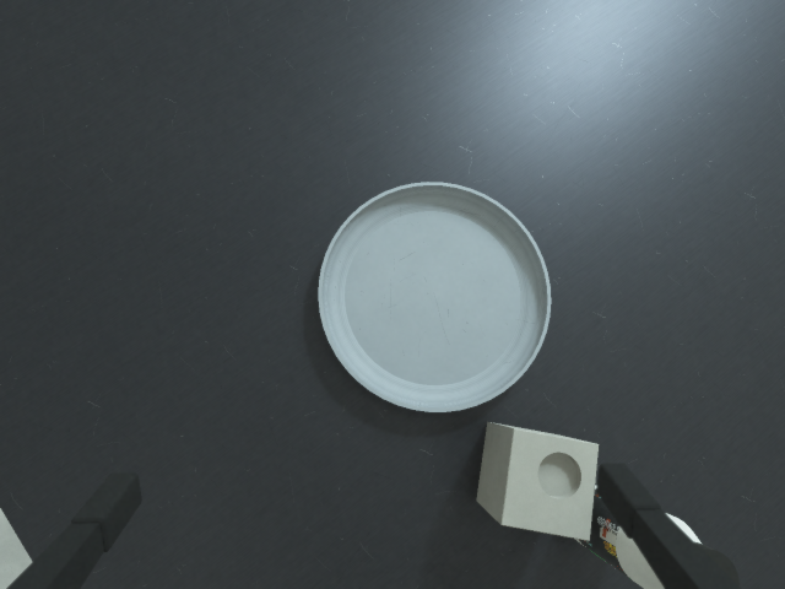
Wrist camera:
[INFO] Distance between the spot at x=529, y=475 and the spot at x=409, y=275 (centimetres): 17.7 centimetres
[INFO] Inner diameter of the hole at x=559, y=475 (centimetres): 2.9 centimetres
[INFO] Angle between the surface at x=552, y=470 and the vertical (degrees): 90°
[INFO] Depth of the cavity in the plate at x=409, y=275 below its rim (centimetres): 1.4 centimetres
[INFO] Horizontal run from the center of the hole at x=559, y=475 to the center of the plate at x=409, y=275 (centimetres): 14.9 centimetres
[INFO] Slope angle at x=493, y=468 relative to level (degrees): 90°
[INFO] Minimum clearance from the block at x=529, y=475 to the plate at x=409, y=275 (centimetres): 1.7 centimetres
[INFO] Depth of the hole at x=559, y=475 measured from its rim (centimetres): 0.7 centimetres
